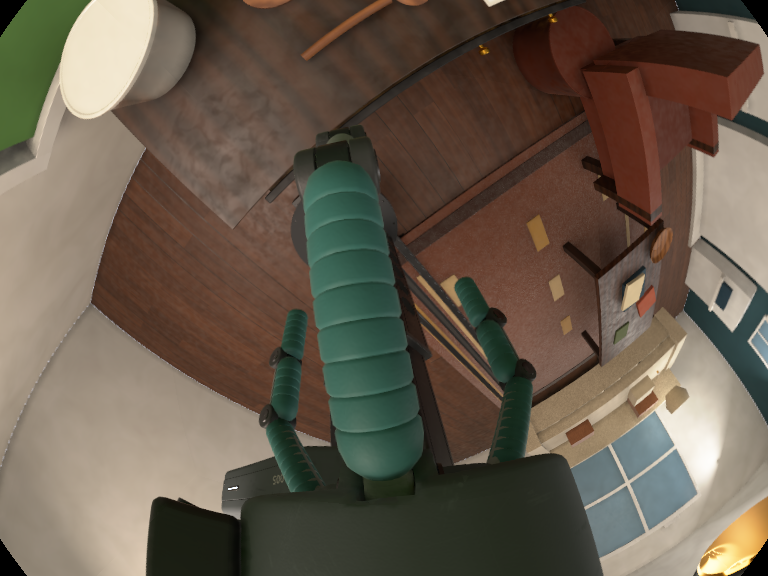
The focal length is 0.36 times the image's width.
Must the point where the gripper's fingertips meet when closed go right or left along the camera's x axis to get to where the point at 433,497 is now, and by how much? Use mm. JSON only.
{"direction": "right", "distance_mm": 16}

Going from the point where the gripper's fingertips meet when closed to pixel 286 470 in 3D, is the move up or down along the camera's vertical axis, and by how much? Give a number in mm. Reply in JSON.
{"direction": "down", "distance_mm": 99}

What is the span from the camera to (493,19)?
0.820 feet

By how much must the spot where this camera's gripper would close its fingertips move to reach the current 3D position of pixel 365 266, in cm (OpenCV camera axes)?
(0.5, 1.5, -12.9)

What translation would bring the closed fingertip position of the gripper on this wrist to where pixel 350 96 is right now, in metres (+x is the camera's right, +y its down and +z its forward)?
(-0.038, -0.246, 0.142)

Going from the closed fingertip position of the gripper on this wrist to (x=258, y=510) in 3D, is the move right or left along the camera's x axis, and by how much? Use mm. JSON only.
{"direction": "left", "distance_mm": 17}

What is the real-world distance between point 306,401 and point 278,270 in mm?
1334

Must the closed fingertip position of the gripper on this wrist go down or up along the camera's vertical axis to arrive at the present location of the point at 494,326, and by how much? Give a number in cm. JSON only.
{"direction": "down", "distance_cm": 4.1}

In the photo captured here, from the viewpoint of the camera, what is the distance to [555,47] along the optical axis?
0.629 metres

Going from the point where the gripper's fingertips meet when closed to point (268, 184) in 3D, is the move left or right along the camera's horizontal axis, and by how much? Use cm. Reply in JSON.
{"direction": "left", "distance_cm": 16.8}

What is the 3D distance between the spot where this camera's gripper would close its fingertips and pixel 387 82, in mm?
300

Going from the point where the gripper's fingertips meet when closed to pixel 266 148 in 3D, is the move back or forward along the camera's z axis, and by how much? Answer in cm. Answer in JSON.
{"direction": "forward", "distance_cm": 16.8}

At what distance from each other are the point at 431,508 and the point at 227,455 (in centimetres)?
252.2

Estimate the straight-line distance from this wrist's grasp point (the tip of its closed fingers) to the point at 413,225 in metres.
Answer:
1.245

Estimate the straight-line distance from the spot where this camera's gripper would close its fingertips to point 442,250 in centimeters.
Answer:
133.0

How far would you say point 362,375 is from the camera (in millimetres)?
41

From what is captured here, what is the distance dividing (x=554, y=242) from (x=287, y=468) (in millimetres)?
1840

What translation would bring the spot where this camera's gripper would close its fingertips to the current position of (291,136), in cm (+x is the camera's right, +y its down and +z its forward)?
(-12.4, -19.8, 16.5)

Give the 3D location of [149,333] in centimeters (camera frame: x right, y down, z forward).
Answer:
(-178.7, 34.7, 155.5)

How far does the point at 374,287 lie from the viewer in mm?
45
